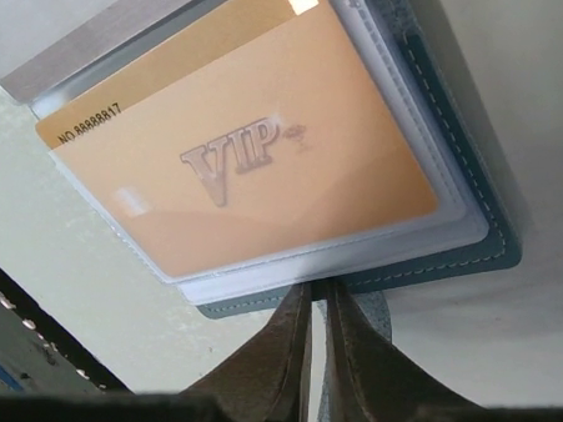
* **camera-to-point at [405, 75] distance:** 4 inches.
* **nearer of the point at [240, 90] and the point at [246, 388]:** The point at [246, 388].
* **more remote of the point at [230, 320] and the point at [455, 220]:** The point at [230, 320].
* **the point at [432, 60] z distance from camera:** 4 inches.
